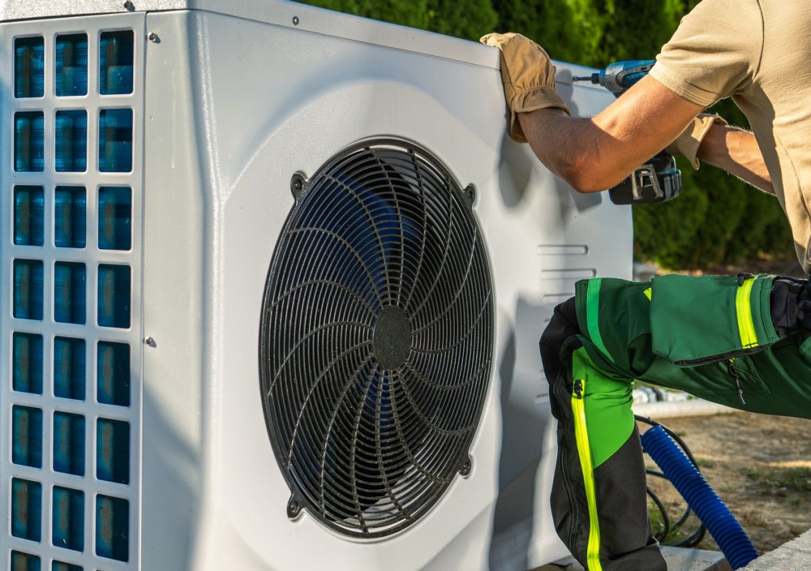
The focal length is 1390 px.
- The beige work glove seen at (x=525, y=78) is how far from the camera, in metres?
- 2.002 m
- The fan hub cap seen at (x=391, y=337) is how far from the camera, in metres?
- 1.803 m
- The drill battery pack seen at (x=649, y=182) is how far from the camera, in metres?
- 2.131 m
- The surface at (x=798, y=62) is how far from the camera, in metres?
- 1.804 m
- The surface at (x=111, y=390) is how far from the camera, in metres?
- 1.638 m
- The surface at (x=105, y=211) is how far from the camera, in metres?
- 1.629 m
